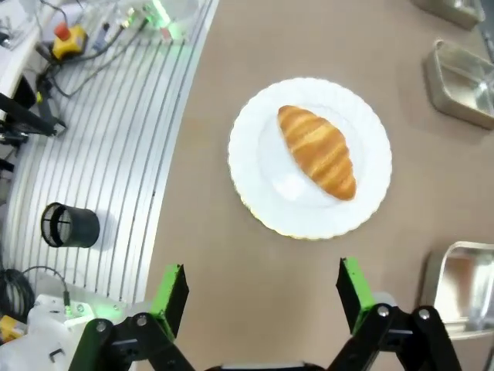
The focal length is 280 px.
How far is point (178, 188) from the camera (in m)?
0.366
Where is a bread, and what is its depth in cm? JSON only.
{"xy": [316, 144], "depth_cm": 31.9}
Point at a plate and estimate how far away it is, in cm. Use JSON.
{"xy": [275, 189], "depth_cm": 35.1}
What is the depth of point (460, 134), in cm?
36.3
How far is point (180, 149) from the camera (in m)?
0.377
